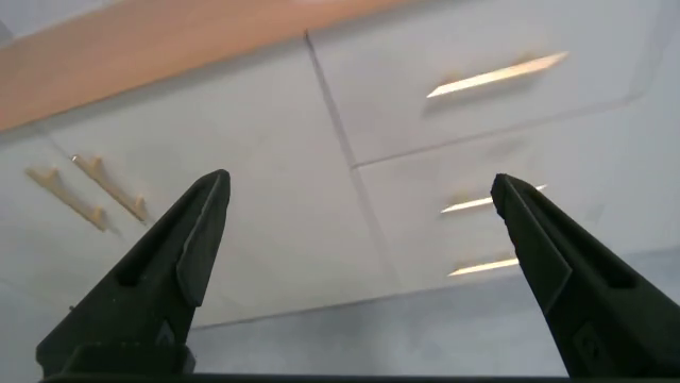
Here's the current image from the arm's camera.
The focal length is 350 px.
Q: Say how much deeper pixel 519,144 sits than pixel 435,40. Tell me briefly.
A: Approximately 10.6cm.
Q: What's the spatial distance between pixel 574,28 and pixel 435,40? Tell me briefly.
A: Close to 15.2cm.
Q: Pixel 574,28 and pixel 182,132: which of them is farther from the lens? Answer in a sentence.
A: That would be pixel 182,132.
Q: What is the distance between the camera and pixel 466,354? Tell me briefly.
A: Maybe 80.3cm.
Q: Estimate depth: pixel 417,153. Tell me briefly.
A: Close to 49.1cm.
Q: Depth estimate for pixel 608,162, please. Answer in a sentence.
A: The depth is 51.2cm.
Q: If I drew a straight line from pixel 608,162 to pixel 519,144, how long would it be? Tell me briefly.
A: Looks like 15.1cm.
